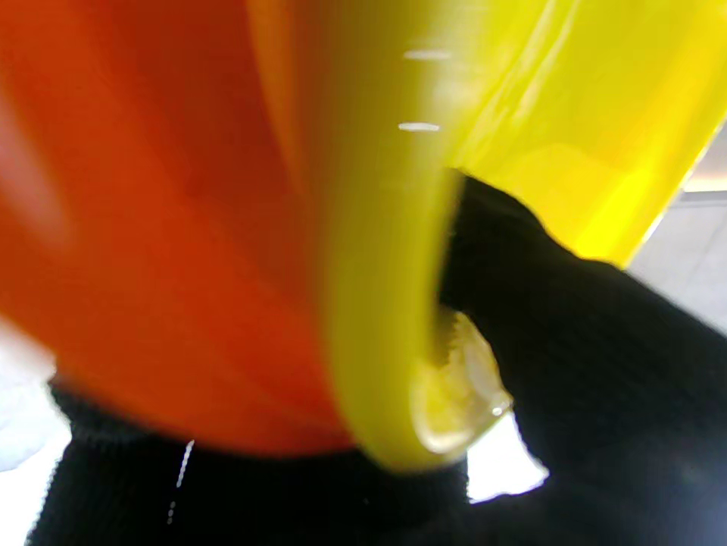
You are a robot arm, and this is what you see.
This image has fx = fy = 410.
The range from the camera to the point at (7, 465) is 0.510 meters.
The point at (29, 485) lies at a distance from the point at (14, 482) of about 0.020 meters.
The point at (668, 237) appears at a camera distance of 0.731 meters.
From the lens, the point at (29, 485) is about 0.534 meters away.
